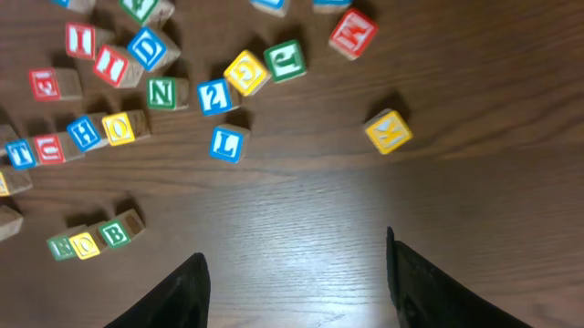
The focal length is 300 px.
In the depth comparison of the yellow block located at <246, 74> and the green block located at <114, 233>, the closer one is the yellow block.
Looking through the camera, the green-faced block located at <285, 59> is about 265 millimetres away.
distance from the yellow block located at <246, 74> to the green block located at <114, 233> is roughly 237 millimetres
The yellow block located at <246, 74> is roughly 33 millimetres across.
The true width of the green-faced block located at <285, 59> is 32 millimetres.
